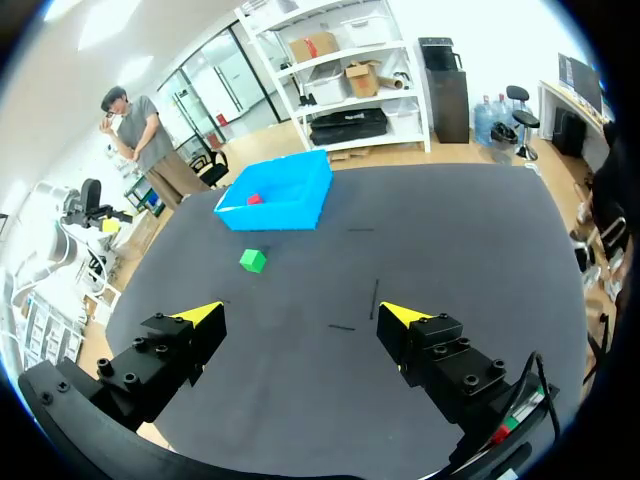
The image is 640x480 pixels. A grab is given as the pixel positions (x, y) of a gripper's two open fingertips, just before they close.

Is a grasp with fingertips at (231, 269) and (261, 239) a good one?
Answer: No

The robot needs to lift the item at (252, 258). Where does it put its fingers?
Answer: [[239, 279], [271, 246]]

